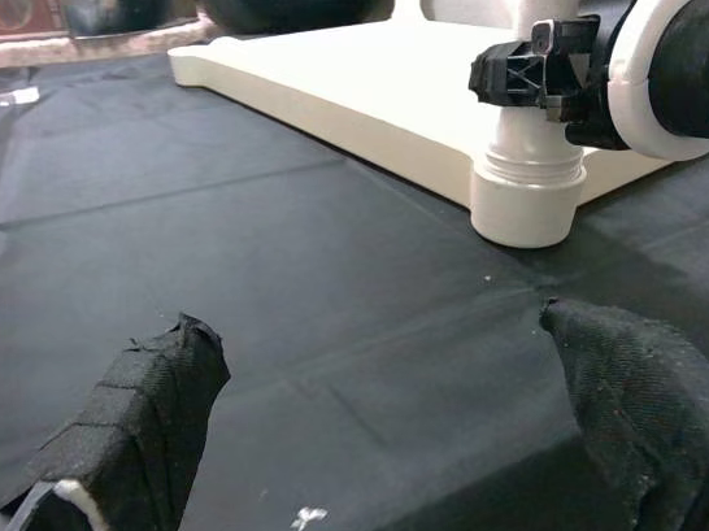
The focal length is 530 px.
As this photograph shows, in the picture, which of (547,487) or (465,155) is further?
(465,155)

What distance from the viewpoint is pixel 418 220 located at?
0.316m

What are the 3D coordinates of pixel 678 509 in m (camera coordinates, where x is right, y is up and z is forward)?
(0.042, -0.032, 0.067)

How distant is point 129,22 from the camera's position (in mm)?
973

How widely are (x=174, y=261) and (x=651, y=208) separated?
11.18 inches

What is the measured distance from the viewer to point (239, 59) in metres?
0.547

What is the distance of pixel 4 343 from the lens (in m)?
0.228

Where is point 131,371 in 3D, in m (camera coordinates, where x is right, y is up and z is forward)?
(-0.033, -0.016, 0.078)

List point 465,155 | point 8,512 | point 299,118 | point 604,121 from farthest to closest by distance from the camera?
point 299,118, point 465,155, point 604,121, point 8,512

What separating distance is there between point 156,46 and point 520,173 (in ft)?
3.184

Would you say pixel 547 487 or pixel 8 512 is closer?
pixel 8 512

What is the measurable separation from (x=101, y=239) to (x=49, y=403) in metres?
0.132

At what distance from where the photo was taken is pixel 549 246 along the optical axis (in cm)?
28.1

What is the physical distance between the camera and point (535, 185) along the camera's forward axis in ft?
0.856

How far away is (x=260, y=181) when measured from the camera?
1.220 ft

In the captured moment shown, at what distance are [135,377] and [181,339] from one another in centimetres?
1.4

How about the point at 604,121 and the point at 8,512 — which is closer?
the point at 8,512

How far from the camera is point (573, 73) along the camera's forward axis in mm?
207

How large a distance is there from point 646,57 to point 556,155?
0.255 ft

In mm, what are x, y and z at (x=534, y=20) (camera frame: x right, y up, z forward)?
(78, 107, 228)

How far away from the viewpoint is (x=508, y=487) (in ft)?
0.541

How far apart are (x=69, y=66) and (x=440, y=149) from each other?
2.222ft

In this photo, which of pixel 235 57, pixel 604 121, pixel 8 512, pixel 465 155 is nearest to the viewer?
pixel 8 512
